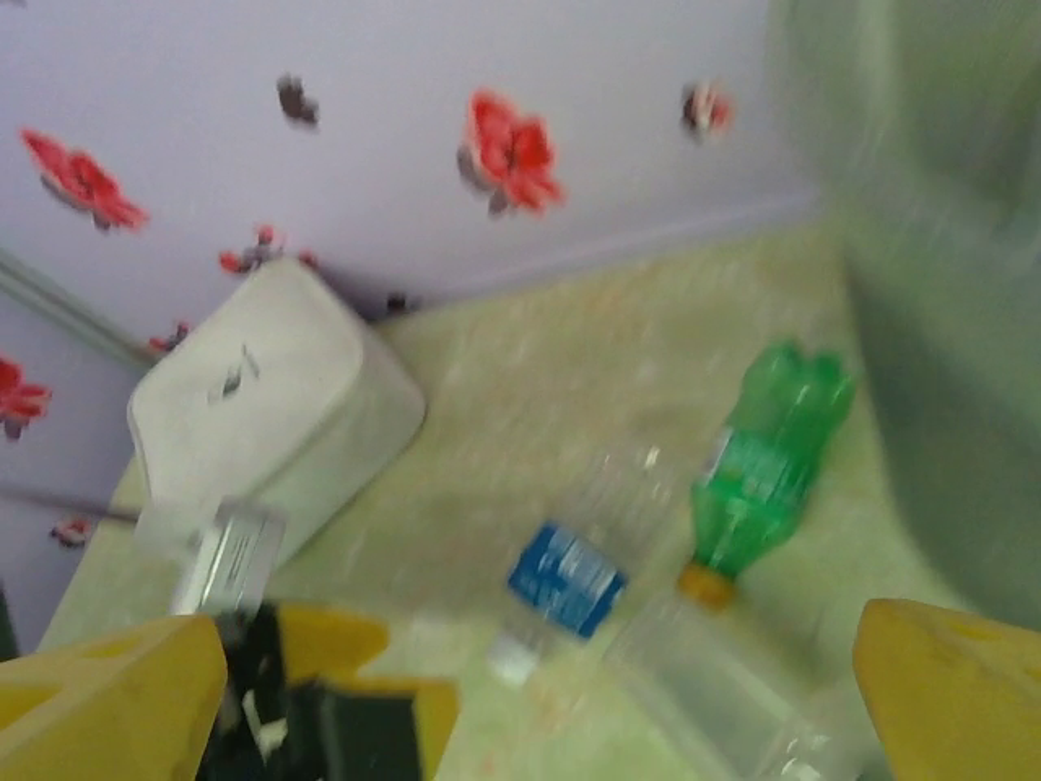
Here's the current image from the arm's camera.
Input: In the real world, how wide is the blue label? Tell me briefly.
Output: Just about 2.4 inches.
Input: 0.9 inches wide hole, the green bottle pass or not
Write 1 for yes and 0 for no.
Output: 0
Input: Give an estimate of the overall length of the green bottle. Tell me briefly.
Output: Best guess, 6.1 inches.
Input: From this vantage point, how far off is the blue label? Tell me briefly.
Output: Roughly 14.1 inches.
